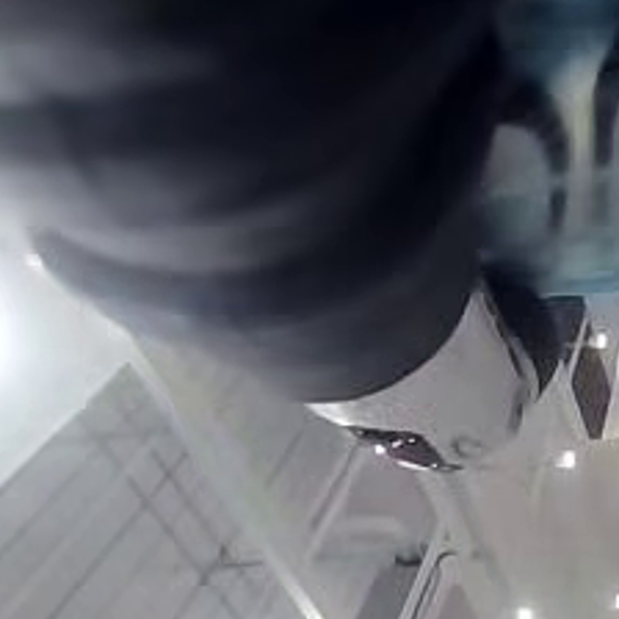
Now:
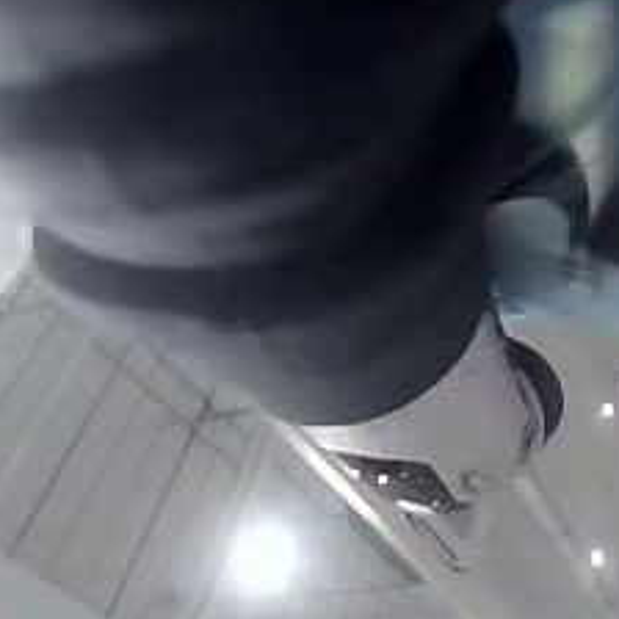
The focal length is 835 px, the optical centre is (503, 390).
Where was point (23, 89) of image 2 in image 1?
on the gripper
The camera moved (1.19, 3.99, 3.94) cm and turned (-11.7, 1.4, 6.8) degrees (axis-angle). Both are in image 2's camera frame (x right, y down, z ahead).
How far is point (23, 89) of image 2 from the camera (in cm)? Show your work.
Same point in image 1: it moves with the camera, so can't triangulate
Estimated depth ≈ 7.6 cm
